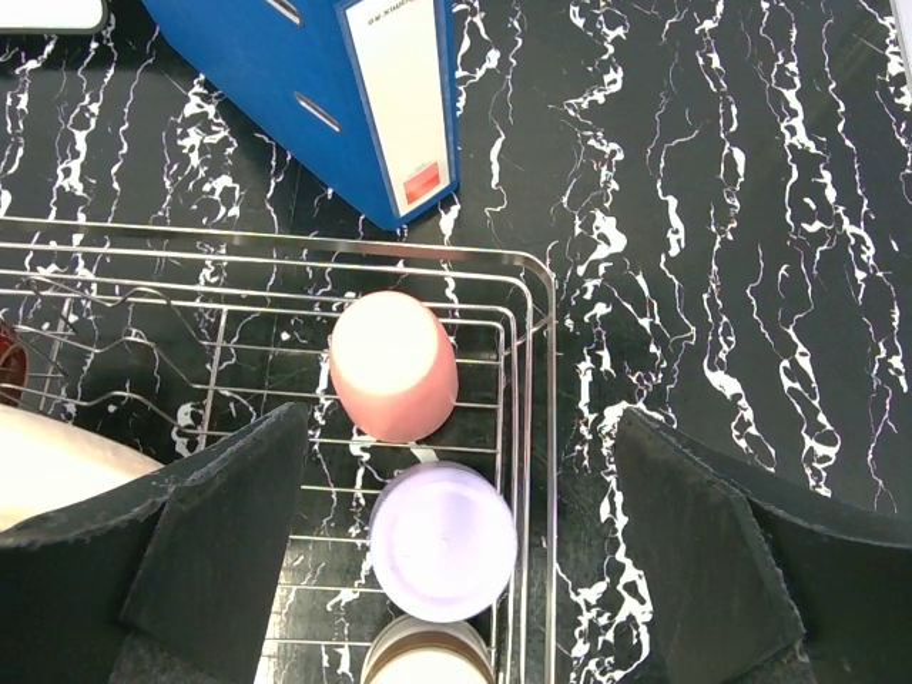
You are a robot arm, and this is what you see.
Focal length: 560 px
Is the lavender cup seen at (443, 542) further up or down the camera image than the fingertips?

Down.

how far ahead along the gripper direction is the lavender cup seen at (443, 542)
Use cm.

0.5 cm.

